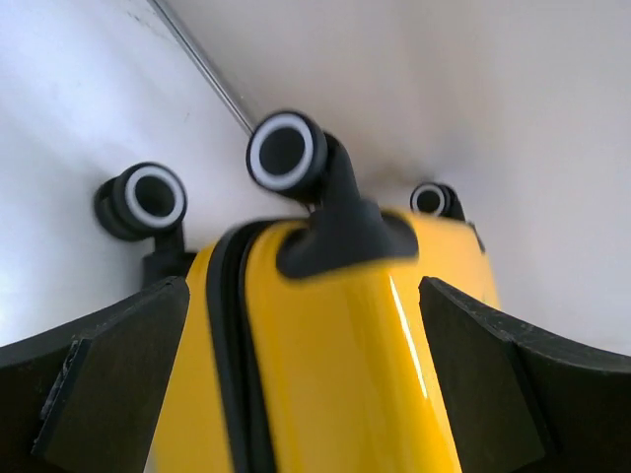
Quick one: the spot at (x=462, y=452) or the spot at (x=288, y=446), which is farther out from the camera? The spot at (x=288, y=446).
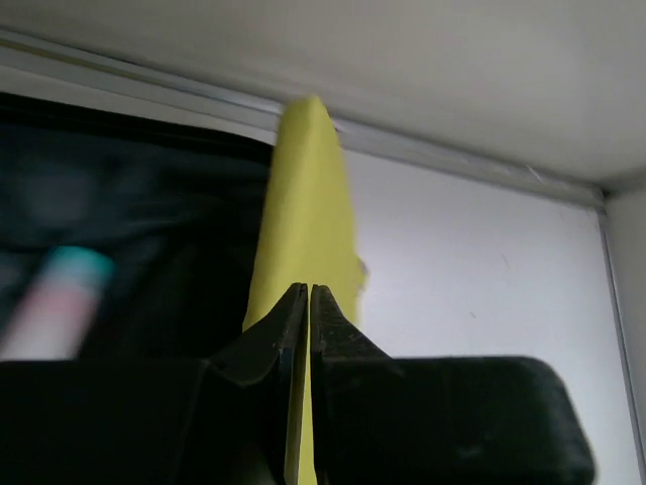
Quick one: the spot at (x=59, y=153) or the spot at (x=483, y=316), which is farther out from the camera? The spot at (x=483, y=316).
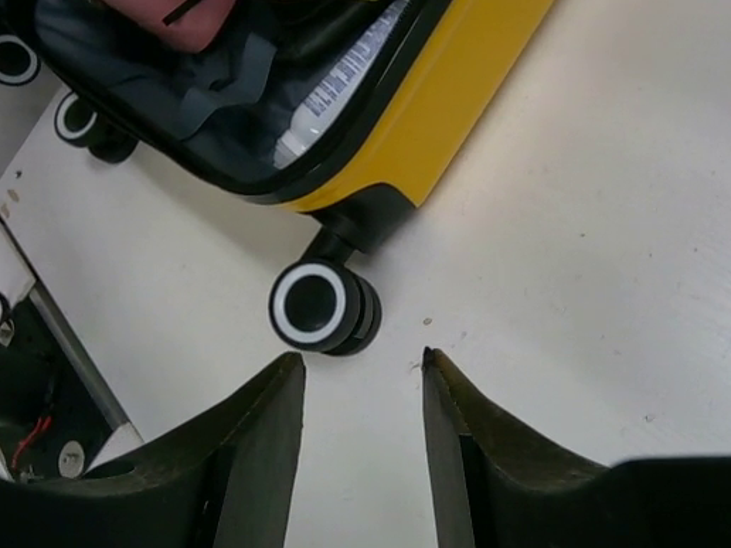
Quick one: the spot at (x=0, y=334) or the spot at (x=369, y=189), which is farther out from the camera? The spot at (x=0, y=334).
